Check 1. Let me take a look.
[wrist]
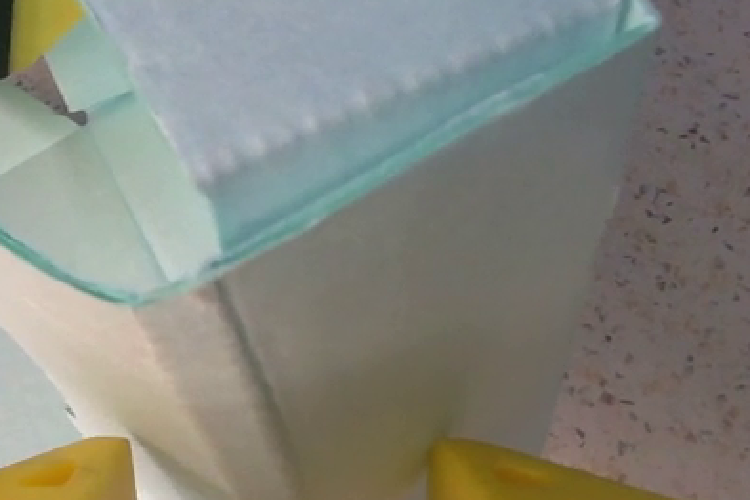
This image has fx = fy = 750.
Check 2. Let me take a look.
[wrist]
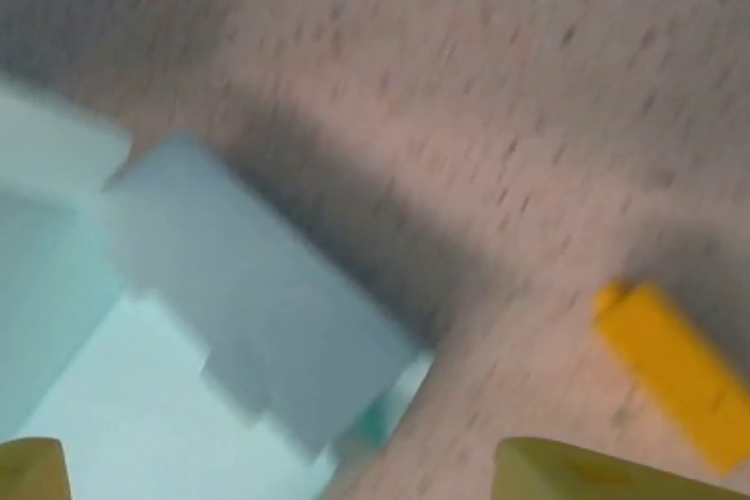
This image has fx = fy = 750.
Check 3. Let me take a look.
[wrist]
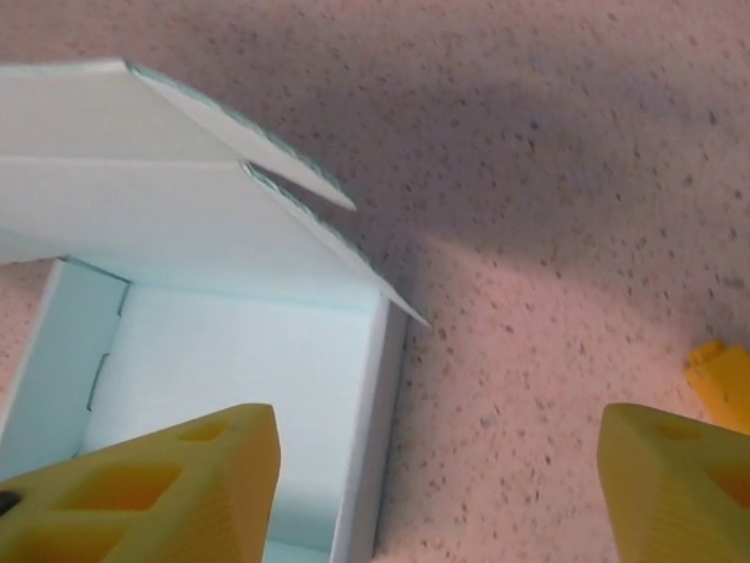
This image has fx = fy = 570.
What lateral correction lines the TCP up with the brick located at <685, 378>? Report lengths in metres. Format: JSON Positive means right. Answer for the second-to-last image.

{"right_m": 0.085}

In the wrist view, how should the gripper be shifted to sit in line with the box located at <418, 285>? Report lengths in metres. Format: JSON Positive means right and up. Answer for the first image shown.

{"right_m": 0.012, "up_m": 0.036}

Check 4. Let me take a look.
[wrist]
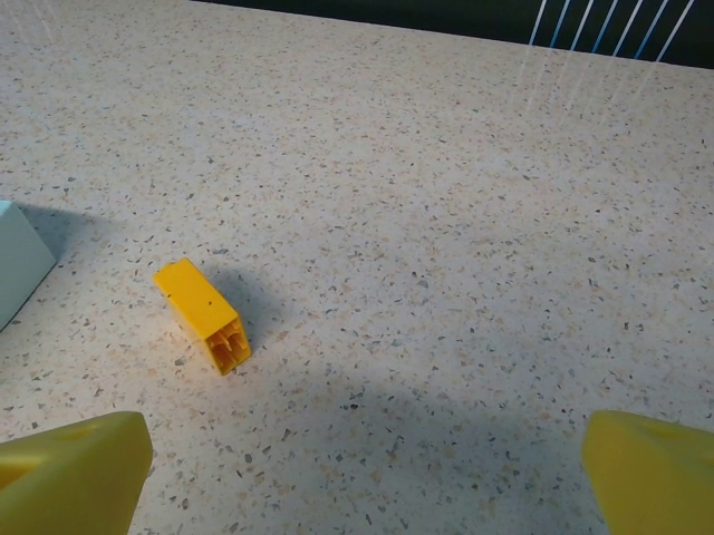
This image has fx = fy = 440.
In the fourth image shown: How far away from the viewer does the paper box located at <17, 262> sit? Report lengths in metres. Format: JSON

{"answer_m": 0.187}

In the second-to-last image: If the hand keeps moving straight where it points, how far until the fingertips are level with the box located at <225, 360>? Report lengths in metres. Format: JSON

{"answer_m": 0.136}

